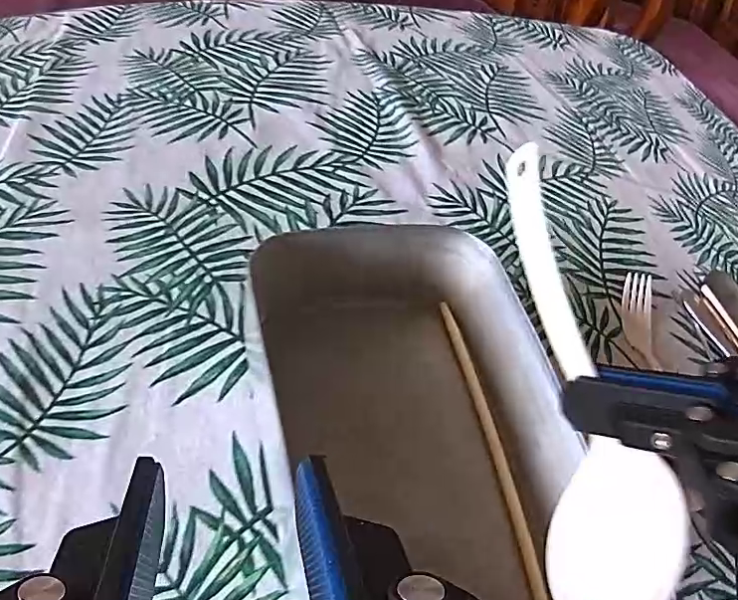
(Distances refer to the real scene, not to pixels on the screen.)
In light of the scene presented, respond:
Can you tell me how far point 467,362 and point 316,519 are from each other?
220 mm

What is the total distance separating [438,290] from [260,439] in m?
0.126

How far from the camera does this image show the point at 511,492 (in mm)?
269

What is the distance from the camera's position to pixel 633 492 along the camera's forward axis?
0.182 metres

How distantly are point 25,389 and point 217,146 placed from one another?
0.221 meters

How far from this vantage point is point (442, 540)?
0.826 feet

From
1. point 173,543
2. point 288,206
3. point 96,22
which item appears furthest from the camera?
point 96,22

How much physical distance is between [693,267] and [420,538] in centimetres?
32.3

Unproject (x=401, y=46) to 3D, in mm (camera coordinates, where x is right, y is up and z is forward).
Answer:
(41, 251, 576)

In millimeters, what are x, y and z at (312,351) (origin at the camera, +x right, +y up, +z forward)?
(-28, -26, 302)

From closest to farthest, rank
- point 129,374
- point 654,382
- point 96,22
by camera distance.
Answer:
1. point 654,382
2. point 129,374
3. point 96,22

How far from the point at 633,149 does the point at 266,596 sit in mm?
502

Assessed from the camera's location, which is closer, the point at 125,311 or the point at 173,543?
the point at 173,543

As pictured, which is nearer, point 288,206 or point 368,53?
point 288,206

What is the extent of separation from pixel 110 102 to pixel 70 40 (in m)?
0.140

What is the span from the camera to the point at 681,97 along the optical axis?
2.221 ft

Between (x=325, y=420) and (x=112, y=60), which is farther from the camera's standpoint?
(x=112, y=60)

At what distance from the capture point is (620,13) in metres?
0.921

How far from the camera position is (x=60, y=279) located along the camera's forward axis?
0.304 metres

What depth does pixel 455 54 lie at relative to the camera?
58.9cm

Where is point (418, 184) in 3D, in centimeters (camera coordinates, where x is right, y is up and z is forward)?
(3.5, 7.9, 41.7)

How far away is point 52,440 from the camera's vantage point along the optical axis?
0.242m

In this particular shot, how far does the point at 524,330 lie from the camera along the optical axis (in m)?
0.275
